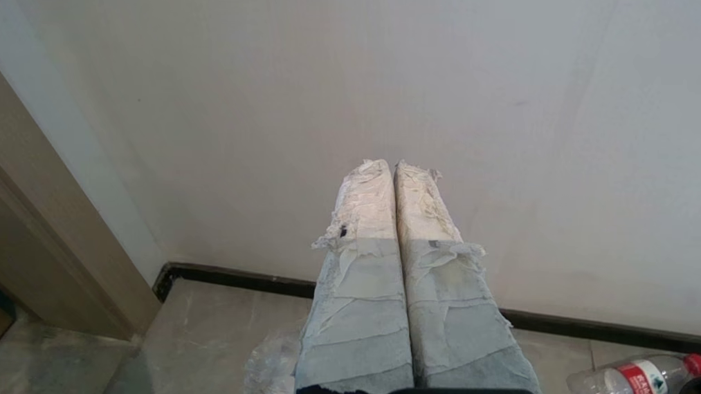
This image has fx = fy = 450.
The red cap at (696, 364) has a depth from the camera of 729 mm.
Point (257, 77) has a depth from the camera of 540 mm.
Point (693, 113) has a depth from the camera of 464 mm.
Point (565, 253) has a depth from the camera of 660 mm.
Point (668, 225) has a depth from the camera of 583 mm.
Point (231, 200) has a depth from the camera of 727 mm.
